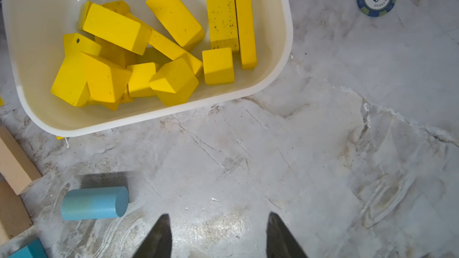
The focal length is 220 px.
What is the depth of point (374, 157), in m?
0.23
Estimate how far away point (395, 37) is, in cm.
23.4
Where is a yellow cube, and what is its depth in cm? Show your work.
Position in the image: (173, 83)
Opposite edges: (158, 96), (191, 69)
Size in pixels = √((191 - 158)² + (96 - 69)²) = 43 px
Actual size ≈ 4.0 cm
Depth = focal length · actual size / size in pixels = 220 · 4.0 / 43 = 20.5 cm
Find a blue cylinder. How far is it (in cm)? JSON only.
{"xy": [91, 203], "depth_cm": 22.8}
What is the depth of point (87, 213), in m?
0.23
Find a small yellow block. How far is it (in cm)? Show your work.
Position in the image: (164, 3)
Opposite edges: (164, 27), (187, 8)
Size in pixels = √((187 - 164)² + (27 - 8)²) = 30 px
Actual size ≈ 2.8 cm
Depth = focal length · actual size / size in pixels = 220 · 2.8 / 30 = 20.5 cm
